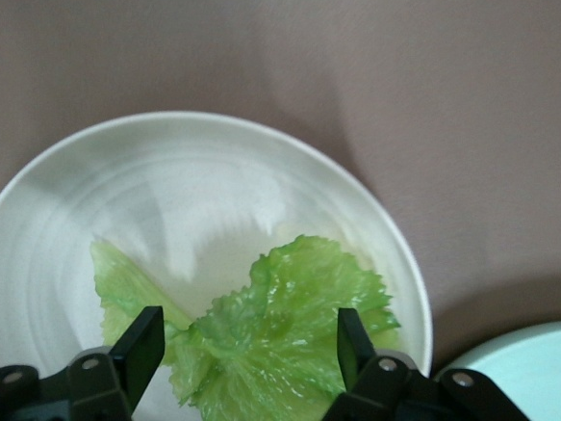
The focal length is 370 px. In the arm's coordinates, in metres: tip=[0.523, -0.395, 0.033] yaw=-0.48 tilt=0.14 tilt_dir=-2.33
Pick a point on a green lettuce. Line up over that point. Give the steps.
Green lettuce: pixel (256, 358)
Spot straight below the gripper: (252, 319)
Error right in the picture ≈ 0.001 m
Error up in the picture ≈ -0.023 m
Picture right, in the arm's axes = (cos(yaw), sin(yaw)) = (cos(-0.48), sin(-0.48)) = (0.887, -0.462)
Picture up, in the arm's axes = (-sin(yaw), cos(yaw)) = (0.462, 0.887)
Move = error right × picture right + error up × picture up = 0.001 × (0.887, -0.462) + (-0.023) × (0.462, 0.887) = (-0.010, -0.021) m
Target = tip + move = (0.523, -0.395) + (-0.010, -0.021) = (0.513, -0.416) m
Distance to move = √((-0.010)² + (-0.021)²) = 0.023 m
Lined up before moving (within 0.02 m)? 0.023 ≥ 0.02, so no
